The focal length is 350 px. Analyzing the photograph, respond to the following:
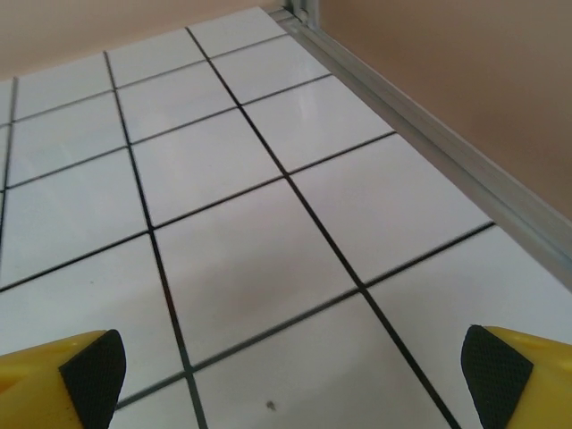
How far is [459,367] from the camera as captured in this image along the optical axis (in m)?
0.163

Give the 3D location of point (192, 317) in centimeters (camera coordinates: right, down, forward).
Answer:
(-5.1, 5.4, 19.3)

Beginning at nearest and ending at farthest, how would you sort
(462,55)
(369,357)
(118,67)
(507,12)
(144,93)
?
(369,357) < (507,12) < (462,55) < (144,93) < (118,67)

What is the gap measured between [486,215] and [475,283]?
1.97 inches

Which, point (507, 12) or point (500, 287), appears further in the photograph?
point (507, 12)

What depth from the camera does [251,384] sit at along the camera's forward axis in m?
0.168

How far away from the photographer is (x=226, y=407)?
0.535 ft

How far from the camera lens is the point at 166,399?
16.8cm

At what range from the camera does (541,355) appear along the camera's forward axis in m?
0.072

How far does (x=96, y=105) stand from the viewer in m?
0.339

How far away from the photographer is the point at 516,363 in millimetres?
73

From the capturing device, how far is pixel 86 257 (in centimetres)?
22.9

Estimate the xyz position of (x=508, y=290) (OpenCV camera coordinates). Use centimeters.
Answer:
(11.7, 3.8, 18.3)

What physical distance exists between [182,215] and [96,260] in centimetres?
6.0

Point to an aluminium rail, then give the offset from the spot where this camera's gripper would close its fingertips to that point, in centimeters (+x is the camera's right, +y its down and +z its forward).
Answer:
(429, 143), offset (10.4, -9.0, 16.7)

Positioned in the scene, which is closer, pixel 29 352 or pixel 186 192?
pixel 29 352

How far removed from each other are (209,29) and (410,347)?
1.343 feet

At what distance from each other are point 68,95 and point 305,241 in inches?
12.06
